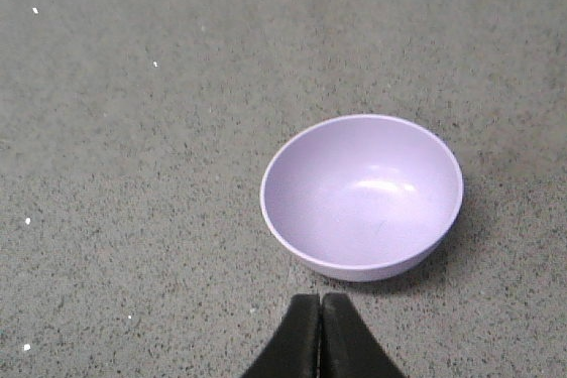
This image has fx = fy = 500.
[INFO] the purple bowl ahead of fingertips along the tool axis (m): 0.26
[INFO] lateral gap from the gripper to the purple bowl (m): 0.03 to the right
